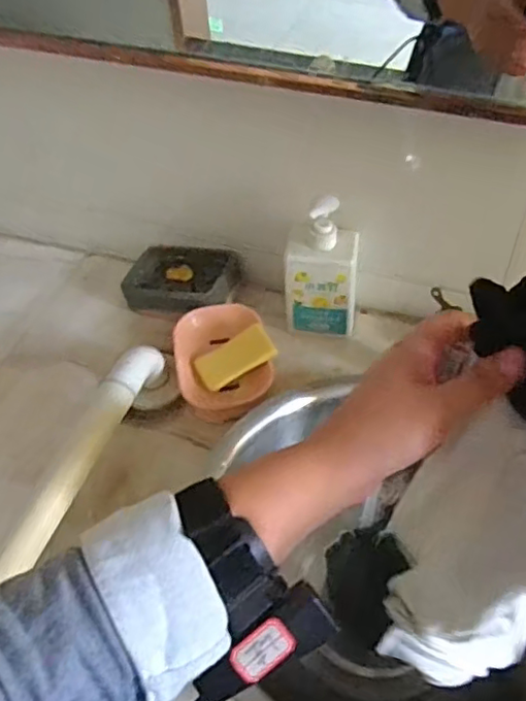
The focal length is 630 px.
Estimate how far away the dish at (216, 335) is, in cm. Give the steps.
Edges: (223, 303), (223, 422)
True span: about 13.4 cm
Apparent span = 422 - 303 = 119 px
Distance from the camera = focal length * true span / apparent span = 630 * 13.4 / 119 = 70.9 cm
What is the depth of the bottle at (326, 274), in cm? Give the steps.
Edges: (325, 195), (316, 334)
True span: about 15.9 cm
Apparent span = sqrt((325 - 316)^2 + (334 - 195)^2) = 139 px
Distance from the camera = focal length * true span / apparent span = 630 * 15.9 / 139 = 72.1 cm
